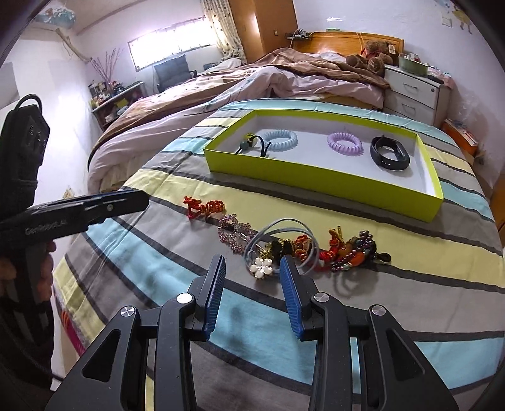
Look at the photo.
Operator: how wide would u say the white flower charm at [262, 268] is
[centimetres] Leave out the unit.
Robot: 1.7
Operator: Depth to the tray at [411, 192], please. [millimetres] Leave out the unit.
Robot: 130
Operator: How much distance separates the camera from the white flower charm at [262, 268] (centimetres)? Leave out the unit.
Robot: 13.5
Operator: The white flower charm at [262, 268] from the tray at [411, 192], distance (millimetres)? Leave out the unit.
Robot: 148
